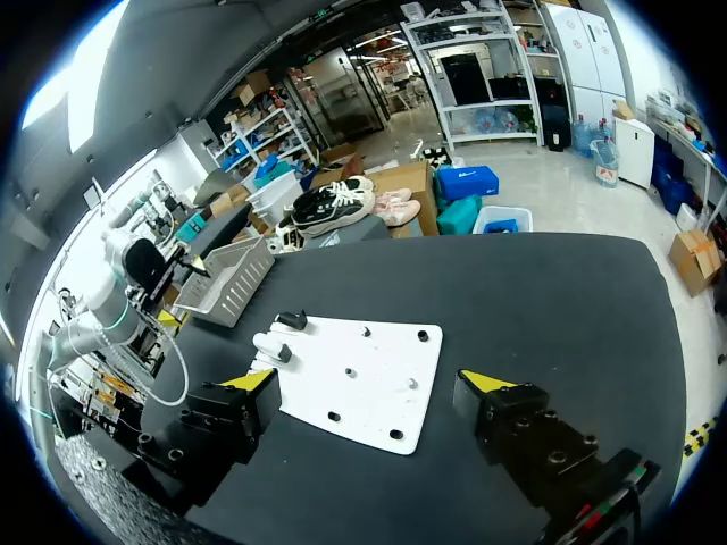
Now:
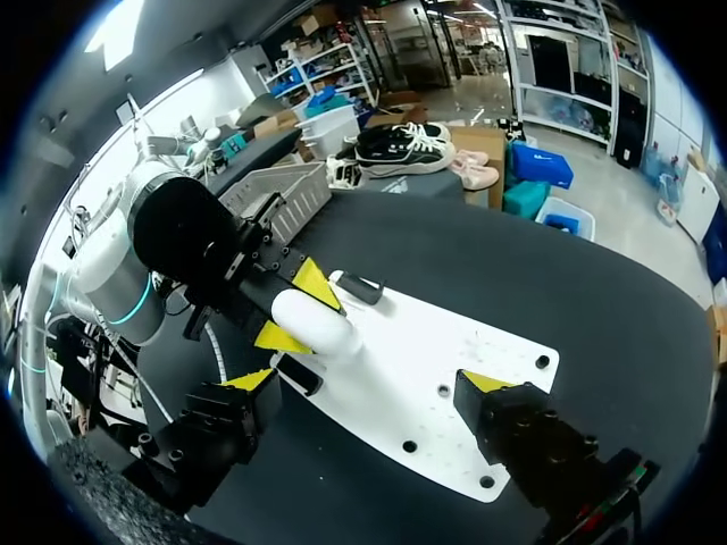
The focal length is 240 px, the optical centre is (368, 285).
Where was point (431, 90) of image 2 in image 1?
[367, 135]
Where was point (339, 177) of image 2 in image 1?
[286, 243]
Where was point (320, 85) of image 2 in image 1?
[265, 154]
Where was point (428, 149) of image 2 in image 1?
[350, 202]
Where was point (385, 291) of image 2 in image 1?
[309, 318]
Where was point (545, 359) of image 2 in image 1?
[423, 332]
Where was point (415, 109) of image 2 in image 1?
[351, 161]
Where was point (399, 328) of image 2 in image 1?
[321, 341]
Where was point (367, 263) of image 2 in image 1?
[300, 304]
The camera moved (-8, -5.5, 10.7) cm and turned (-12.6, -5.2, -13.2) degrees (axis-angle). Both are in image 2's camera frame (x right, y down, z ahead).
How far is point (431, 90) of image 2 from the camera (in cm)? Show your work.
Same point in image 1: (367, 135)
Lens distortion: too large to triangulate
Depth by eye ~ 357.5 cm
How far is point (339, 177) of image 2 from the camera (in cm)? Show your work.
Same point in image 1: (286, 243)
Lens distortion: too large to triangulate
Depth by eye ~ 81.9 cm
